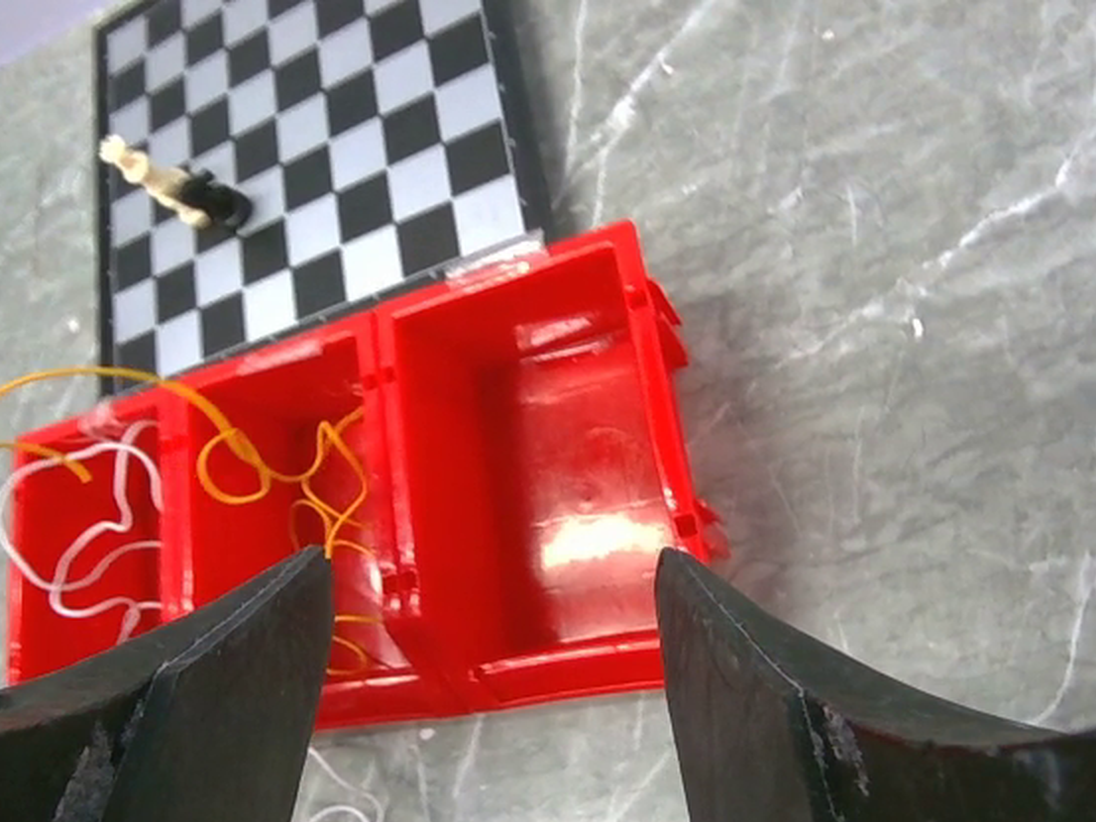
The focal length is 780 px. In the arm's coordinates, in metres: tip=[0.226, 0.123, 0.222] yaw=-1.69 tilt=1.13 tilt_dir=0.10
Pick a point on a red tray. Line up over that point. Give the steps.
Red tray: at (516, 436)
Going straight down, the gripper lands at: (725, 606)
Error right in the image ≈ -0.096 m
Error up in the image ≈ 0.084 m
Image right, in the arm's axes = (cos(yaw), sin(yaw)) = (cos(-1.69), sin(-1.69)) = (-0.119, -0.993)
Image up, in the arm's axes = (-sin(yaw), cos(yaw)) = (0.993, -0.119)
Move = error right × image right + error up × image up = -0.096 × (-0.119, -0.993) + 0.084 × (0.993, -0.119) = (0.095, 0.085) m
Target = tip + move = (0.226, 0.123) + (0.095, 0.085) = (0.321, 0.208) m
Distance to move = √(0.095² + 0.085²) = 0.127 m
Lined up to begin with (within 0.02 m)? 0.127 ≥ 0.02, so no
